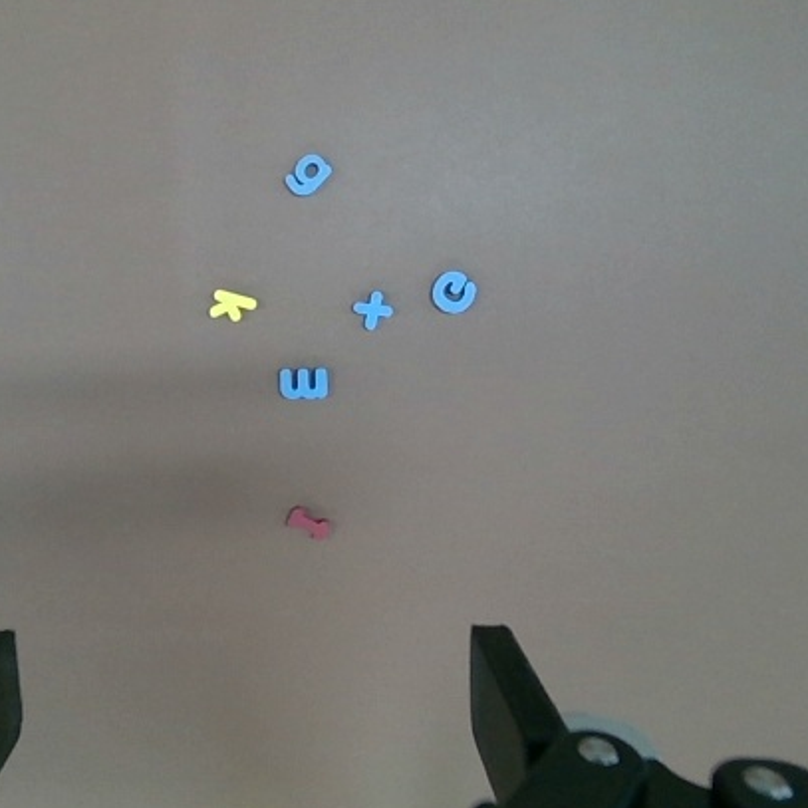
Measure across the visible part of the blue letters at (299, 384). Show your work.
Physical size ≈ 3.9 cm
Edge pixels: (278, 384), (328, 384)
Apparent size = 328 - 278 = 50 px
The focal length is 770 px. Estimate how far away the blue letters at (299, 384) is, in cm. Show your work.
Depth = focal length * physical size / apparent size = 770 * 3.9 / 50 = 60.1 cm
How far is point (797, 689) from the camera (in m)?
0.620
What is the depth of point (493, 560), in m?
0.618
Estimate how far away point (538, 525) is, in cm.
61.2
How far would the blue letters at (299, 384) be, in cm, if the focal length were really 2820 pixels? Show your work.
Depth = focal length * physical size / apparent size = 2820 * 3.9 / 50 = 220.0 cm
